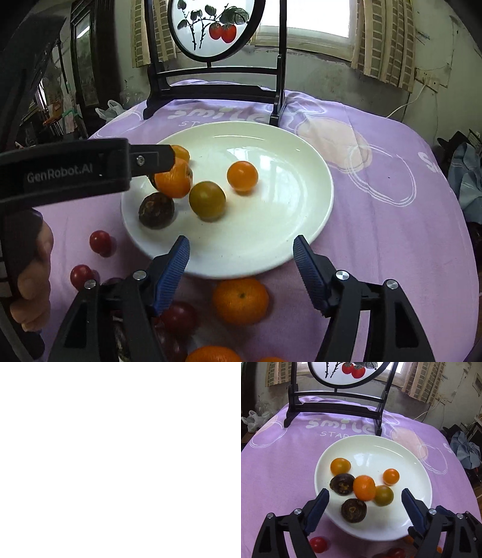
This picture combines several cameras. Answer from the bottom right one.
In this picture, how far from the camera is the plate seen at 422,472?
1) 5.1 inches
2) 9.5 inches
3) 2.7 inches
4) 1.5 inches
2) 9.5 inches
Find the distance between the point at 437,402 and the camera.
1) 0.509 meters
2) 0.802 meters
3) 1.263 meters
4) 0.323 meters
2) 0.802 meters
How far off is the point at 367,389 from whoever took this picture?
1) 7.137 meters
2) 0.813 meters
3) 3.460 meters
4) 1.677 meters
2) 0.813 meters
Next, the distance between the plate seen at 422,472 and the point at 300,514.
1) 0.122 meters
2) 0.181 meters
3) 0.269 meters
3) 0.269 meters
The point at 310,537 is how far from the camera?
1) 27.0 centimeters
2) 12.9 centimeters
2) 12.9 centimeters
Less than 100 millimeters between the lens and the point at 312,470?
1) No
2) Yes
1) No
